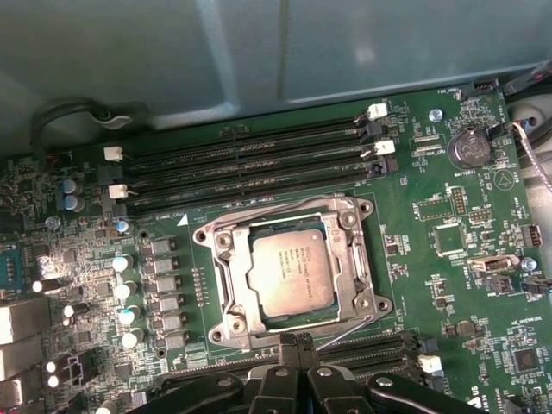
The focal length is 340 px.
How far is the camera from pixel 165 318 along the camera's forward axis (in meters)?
0.18

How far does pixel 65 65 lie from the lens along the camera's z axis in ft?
0.42

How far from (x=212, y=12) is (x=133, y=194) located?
0.11 m

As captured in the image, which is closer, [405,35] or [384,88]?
[405,35]

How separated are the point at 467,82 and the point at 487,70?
0.038ft

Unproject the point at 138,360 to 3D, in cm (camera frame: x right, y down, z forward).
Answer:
(-7.6, 8.2, 18.7)

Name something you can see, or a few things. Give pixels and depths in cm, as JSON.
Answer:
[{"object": "thin metal locking lever", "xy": [347, 331], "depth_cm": 18.8}, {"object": "grey case wall", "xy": [260, 52], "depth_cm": 13.6}, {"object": "shiny cpu cover", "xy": [355, 260], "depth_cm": 18.7}, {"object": "coin battery", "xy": [470, 149], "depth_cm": 19.3}, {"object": "green motherboard", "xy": [431, 285], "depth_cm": 19.3}]

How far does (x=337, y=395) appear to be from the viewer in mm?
94

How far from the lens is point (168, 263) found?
0.18 metres

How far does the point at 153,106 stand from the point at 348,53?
0.10 meters

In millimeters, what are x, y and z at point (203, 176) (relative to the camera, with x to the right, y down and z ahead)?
(-42, -20, 194)

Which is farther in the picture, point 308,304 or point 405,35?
point 308,304

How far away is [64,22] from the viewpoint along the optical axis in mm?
106

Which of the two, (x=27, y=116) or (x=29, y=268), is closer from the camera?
(x=27, y=116)

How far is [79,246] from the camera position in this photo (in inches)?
7.52

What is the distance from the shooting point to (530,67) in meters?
0.20

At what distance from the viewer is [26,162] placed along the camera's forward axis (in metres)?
0.20

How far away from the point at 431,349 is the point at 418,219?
7.0cm
